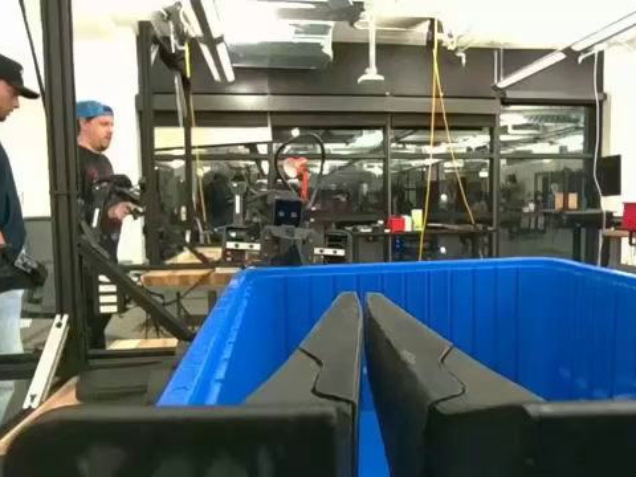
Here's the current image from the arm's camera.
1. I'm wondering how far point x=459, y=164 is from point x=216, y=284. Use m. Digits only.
3.81
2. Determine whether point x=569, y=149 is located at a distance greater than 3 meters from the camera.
Yes.
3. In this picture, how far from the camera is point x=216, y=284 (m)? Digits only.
1.73
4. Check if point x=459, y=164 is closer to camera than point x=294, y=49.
No.
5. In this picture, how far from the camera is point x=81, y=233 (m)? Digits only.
0.77
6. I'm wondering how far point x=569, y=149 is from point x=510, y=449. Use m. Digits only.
5.63
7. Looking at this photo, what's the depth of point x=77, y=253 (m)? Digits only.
0.76
